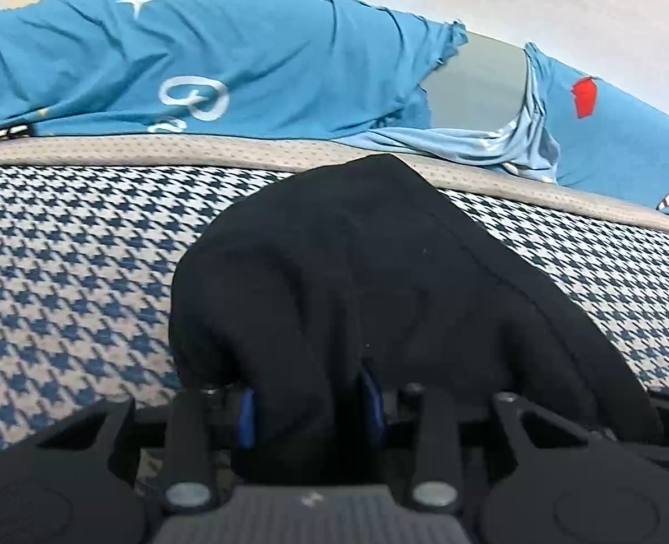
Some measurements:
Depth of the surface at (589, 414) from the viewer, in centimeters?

roughly 13.6 cm

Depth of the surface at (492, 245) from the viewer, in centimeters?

roughly 18.9 cm

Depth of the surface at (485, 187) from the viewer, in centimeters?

roughly 44.3 cm

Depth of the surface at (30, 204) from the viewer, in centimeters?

roughly 30.8 cm

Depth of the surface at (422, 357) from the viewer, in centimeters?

roughly 16.0 cm

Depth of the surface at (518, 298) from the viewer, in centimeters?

roughly 16.5 cm

